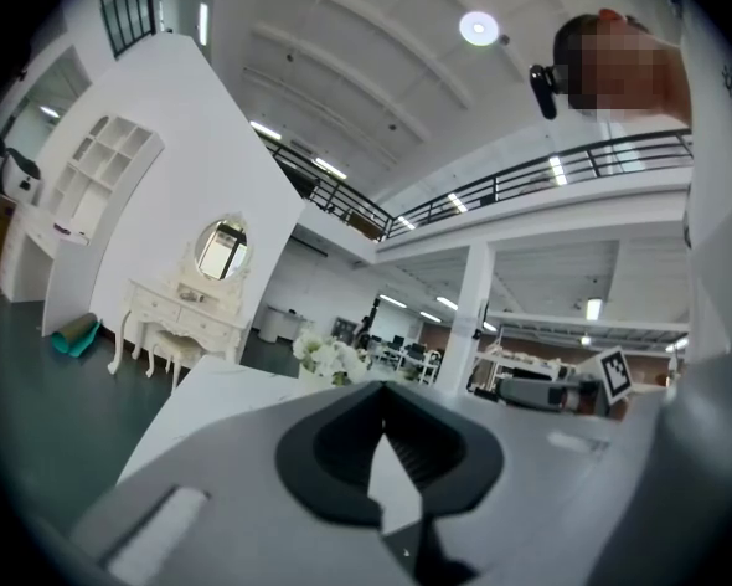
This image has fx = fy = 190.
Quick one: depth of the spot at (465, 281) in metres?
Estimated at 1.95 meters.
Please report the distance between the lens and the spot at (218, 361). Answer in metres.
Its depth is about 0.63 meters.
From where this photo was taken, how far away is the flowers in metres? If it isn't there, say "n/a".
It's about 0.33 meters away.
